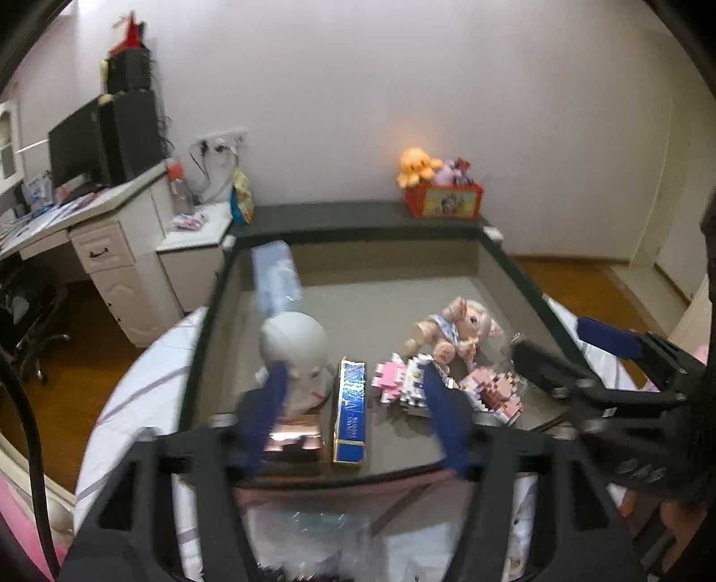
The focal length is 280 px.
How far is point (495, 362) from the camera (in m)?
0.207
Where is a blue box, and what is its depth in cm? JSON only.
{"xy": [349, 433], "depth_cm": 15.0}
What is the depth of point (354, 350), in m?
0.220
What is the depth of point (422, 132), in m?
1.051
